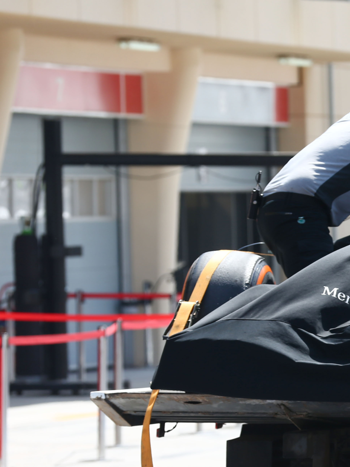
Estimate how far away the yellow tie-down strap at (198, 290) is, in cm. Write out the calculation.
Edges: (222, 250), (171, 336)
True span ≈ 43.4 cm
Span in pixels = √((222 - 171)² + (336 - 250)²) = 100 px
Focal length ≈ 2910 px
Distance = focal length · true span / span in pixels = 2910 · 43.4 / 100 = 1262.9 cm
